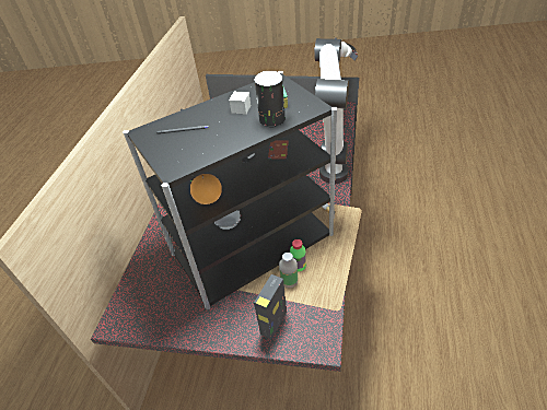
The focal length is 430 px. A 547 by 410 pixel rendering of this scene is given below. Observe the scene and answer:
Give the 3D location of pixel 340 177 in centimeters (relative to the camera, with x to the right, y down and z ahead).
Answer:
(25.6, -10.4, 160.5)

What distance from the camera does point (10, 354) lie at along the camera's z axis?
1942 millimetres

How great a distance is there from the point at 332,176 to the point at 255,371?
974 mm

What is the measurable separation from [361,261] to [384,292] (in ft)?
0.66

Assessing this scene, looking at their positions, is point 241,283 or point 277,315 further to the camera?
point 241,283

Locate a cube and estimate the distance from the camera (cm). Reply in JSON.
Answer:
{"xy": [240, 103], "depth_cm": 108.8}

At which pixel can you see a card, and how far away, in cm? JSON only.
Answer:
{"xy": [278, 150], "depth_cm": 125.1}

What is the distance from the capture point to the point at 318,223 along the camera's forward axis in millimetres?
1470

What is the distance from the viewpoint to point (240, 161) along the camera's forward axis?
1231 millimetres

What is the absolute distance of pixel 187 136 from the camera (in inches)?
41.71

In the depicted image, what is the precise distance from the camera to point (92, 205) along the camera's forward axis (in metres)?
1.31

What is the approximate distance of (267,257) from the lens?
4.545 ft

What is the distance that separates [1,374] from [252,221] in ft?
4.65

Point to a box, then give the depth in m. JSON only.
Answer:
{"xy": [270, 306], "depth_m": 1.113}

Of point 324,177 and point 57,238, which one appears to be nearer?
point 57,238

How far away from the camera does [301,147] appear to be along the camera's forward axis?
125.5 cm

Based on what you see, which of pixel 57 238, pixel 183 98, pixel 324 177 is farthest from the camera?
pixel 183 98

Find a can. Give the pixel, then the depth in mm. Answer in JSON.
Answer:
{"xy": [270, 98], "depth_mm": 997}

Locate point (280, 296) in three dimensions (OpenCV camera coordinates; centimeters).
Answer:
(2.0, 25.0, 116.4)

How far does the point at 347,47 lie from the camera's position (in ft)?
5.52

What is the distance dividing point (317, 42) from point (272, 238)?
76.3 centimetres
